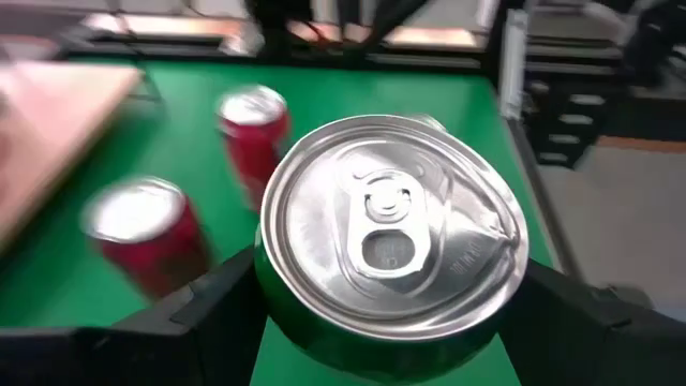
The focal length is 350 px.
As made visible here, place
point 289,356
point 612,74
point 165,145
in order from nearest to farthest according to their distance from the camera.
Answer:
1. point 289,356
2. point 165,145
3. point 612,74

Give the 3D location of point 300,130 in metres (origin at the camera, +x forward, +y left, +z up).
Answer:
(0.475, 0.062, 0.090)

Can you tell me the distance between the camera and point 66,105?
425 mm

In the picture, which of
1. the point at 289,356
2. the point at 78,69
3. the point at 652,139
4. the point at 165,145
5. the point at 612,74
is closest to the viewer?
the point at 289,356

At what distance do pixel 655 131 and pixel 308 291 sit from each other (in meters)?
2.398

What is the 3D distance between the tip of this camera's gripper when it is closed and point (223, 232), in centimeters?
28.8

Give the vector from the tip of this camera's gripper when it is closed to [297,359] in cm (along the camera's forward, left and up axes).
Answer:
(17.0, 4.9, -11.3)

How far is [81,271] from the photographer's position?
1.070 ft

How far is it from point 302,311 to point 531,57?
677mm

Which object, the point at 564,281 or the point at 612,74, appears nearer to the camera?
the point at 564,281

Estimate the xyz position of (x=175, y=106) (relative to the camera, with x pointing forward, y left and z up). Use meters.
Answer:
(0.505, 0.250, 0.131)

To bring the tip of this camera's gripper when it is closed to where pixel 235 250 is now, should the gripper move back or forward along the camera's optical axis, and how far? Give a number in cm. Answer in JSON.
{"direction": "forward", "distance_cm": 23.7}

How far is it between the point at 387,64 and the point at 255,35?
0.241 meters

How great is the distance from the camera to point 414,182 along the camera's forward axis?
0.079 meters

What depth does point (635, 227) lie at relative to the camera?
142.4 centimetres

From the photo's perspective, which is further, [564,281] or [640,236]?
[640,236]

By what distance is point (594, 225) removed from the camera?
1432 mm

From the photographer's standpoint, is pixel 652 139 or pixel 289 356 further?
pixel 652 139

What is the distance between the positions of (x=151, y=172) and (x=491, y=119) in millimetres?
460

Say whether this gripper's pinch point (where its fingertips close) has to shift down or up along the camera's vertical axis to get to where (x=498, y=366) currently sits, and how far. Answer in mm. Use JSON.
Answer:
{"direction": "down", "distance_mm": 118}

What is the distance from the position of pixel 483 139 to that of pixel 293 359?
365 millimetres

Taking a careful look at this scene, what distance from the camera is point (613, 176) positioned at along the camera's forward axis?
63.68 inches

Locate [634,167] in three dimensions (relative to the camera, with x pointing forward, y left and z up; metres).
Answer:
(1.656, -1.389, 0.137)

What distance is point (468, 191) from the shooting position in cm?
7.8

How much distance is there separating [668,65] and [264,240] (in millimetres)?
736

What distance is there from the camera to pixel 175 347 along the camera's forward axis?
5.3 centimetres

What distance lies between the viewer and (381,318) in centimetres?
6.1
